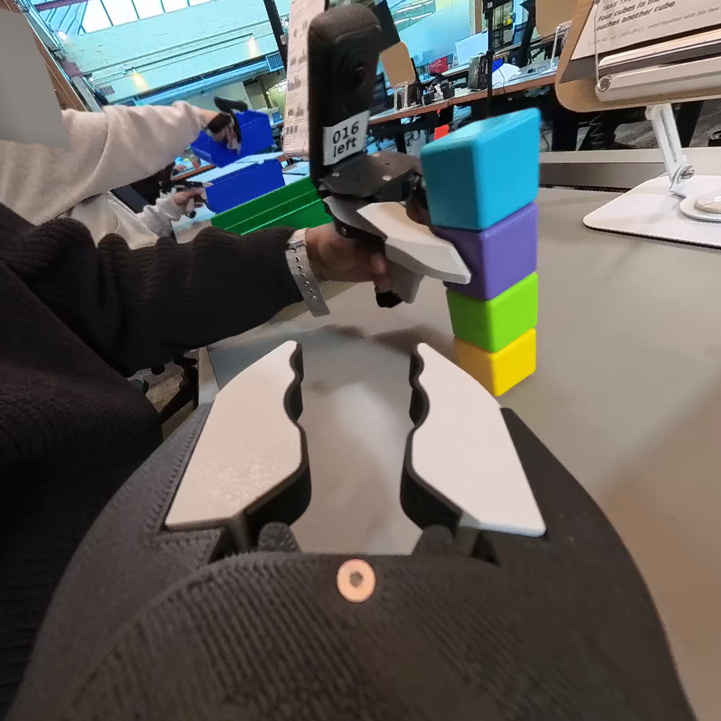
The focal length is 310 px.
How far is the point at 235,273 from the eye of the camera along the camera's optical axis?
1.041ft

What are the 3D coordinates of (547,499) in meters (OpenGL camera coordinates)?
(0.040, -0.030, -0.068)

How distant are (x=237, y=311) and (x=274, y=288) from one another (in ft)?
0.157

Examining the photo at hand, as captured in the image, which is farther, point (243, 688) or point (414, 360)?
point (414, 360)

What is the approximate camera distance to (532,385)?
0.788 feet

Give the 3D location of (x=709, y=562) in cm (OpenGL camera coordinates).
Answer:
(15.8, -9.1, -14.4)

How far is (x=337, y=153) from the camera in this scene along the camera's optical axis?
0.243m

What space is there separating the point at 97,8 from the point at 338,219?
7534mm

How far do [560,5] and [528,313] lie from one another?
2.172m

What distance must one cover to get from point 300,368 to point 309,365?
0.695 feet

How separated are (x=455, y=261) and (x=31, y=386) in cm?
26.9

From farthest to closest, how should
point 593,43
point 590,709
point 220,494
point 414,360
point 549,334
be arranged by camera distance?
1. point 593,43
2. point 549,334
3. point 414,360
4. point 220,494
5. point 590,709

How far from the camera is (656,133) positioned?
33.4cm

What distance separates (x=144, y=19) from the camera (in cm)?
469.3

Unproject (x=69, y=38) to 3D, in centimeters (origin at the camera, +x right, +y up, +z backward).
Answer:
(-423.5, 469.0, -456.5)

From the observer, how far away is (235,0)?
4.865 m

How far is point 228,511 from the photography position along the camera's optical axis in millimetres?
64

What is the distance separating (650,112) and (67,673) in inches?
19.94

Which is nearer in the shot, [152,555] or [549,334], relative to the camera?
[152,555]

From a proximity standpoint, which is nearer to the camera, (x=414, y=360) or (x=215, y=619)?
(x=215, y=619)

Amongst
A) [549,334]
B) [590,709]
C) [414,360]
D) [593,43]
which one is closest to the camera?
[590,709]

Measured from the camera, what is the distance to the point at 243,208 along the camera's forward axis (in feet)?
1.870

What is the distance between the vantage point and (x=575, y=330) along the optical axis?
27.0cm
